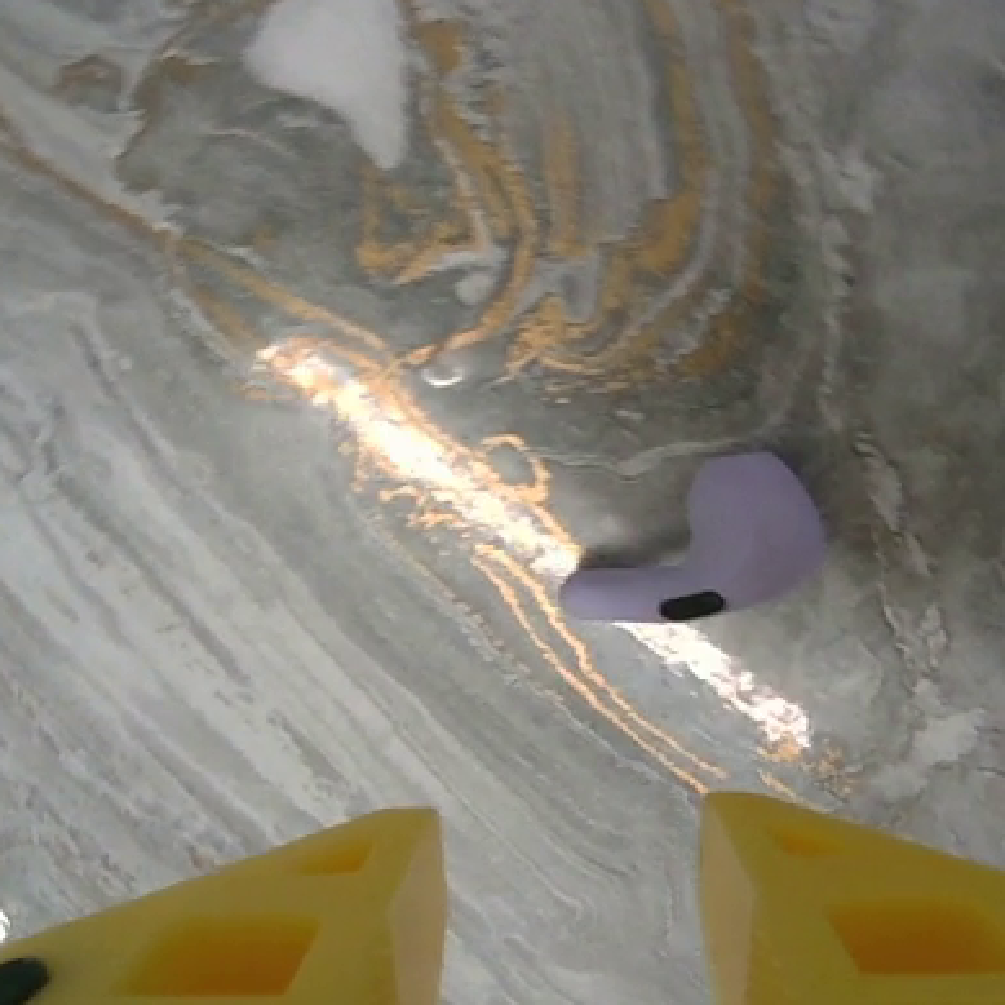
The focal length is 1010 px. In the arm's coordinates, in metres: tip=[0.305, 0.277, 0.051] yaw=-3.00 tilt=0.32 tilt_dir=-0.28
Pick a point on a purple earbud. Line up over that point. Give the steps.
Purple earbud: at (758, 538)
Going straight down, the gripper lands at: (651, 658)
Gap right in the image ≈ 0.013 m
Gap up in the image ≈ 0.019 m
Image right, in the arm's axes = (cos(yaw), sin(yaw)) = (cos(-3.00), sin(-3.00)) = (-0.990, -0.141)
Image up, in the arm's axes = (-sin(yaw), cos(yaw)) = (0.141, -0.990)
Move = gap right × image right + gap up × image up = 0.013 × (-0.990, -0.141) + 0.019 × (0.141, -0.990) = (-0.010, -0.021) m
Goal = tip + move = (0.305, 0.277) + (-0.010, -0.021) = (0.295, 0.256) m
Length of the move = √((-0.010)² + (-0.021)²) = 0.023 m
Lined up already (within 0.02 m)? 0.023 ≥ 0.02, so no
